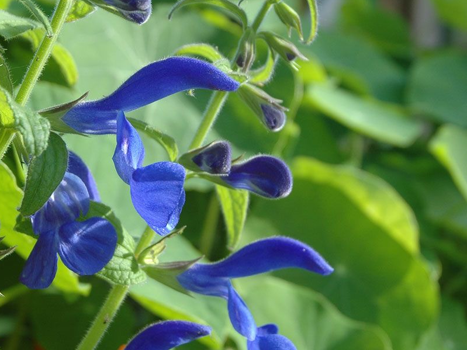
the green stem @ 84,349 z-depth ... 0.320m
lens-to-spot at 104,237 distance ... 0.289m
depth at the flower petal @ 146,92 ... 0.296m
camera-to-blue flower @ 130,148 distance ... 0.281m
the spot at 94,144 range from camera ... 0.468m
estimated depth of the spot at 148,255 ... 0.329m
